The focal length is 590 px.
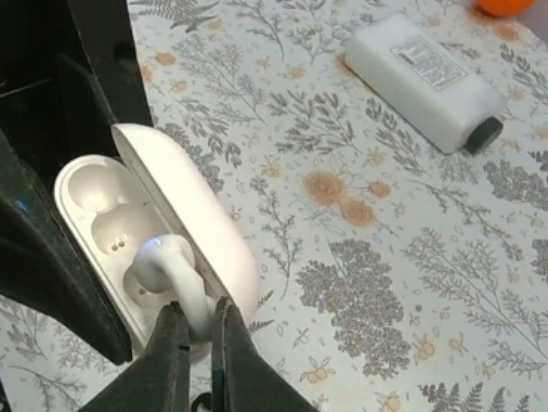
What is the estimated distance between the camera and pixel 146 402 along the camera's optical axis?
0.270 feet

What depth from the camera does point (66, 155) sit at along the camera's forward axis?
208 mm

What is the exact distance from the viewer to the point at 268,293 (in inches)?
19.89

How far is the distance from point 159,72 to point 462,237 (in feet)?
1.168

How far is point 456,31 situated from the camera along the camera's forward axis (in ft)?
2.438

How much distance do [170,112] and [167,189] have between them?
0.473 meters

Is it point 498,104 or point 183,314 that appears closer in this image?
point 183,314

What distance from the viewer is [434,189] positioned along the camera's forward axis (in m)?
0.598

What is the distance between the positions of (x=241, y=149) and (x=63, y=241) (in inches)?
17.46

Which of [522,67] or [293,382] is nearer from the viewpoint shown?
[293,382]

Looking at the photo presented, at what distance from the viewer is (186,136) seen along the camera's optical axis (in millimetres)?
593

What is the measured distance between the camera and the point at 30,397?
1.388 feet

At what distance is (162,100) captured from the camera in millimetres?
615

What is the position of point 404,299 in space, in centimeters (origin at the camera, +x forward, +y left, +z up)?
(52.2, -11.3, -8.2)

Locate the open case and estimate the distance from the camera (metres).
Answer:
(181, 214), 0.148 metres

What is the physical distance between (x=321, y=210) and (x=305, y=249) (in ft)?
0.153

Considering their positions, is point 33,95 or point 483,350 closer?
point 33,95

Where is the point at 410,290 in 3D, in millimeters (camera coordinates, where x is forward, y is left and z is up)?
(528, -120, -75)

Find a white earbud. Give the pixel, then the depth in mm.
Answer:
(161, 269), 140 mm
